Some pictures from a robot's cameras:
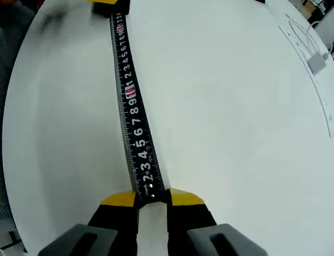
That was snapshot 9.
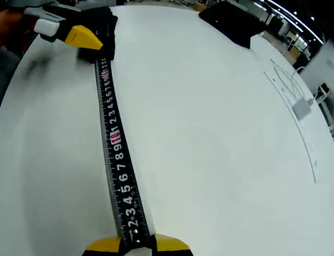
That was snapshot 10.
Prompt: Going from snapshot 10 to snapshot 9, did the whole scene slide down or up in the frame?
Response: up

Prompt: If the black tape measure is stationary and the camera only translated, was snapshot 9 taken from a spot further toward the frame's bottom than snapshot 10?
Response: yes

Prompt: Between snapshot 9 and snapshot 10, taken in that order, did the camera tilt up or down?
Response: up

